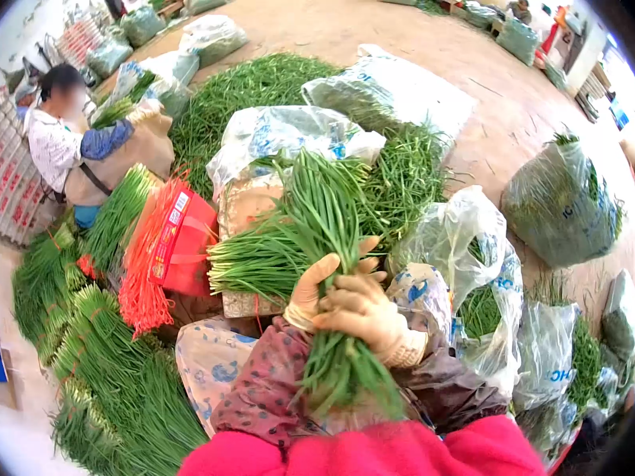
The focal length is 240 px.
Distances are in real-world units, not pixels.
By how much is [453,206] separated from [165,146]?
4.049 feet

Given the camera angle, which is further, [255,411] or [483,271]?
[483,271]

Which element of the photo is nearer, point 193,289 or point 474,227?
point 474,227

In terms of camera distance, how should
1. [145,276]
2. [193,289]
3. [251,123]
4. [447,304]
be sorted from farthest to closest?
1. [251,123]
2. [193,289]
3. [145,276]
4. [447,304]

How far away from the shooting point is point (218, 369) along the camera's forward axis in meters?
0.40

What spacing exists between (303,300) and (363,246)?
0.12 m

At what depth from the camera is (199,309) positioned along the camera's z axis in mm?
909

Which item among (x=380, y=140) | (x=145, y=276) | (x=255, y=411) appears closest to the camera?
(x=255, y=411)

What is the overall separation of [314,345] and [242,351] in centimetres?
23.1

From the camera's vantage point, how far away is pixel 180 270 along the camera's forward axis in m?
0.59

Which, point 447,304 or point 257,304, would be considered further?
point 257,304

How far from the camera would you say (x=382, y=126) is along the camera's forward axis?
0.84m

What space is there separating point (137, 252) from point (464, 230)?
36.06 inches

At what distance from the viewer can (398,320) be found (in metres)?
0.31

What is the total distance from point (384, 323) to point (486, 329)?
2.204 feet

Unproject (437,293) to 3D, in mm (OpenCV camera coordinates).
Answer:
(257, 115, 464)

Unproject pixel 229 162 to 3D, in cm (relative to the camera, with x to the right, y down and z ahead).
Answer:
(-28.7, -25.1, 73.8)

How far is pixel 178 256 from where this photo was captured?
58.0 cm

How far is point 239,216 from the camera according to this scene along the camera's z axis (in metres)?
0.73

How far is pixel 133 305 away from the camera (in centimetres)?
47.7

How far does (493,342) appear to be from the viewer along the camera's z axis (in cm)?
59.8

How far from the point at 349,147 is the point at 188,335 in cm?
70.8

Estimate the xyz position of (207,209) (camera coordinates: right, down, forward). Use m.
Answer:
(-0.342, -0.089, 0.701)
